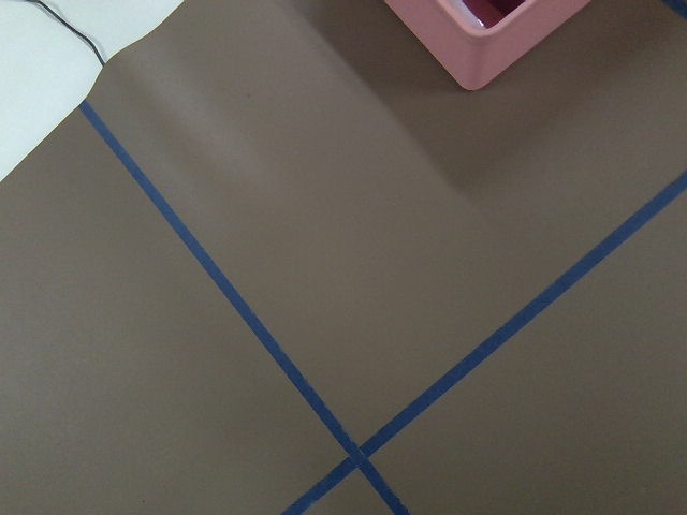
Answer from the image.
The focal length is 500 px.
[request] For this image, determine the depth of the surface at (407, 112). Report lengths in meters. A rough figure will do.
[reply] approx. 0.40 m
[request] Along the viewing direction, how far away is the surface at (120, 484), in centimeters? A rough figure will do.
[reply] approx. 41 cm
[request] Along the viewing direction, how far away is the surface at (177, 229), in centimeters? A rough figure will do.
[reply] approx. 43 cm
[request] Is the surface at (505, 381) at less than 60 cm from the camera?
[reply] yes
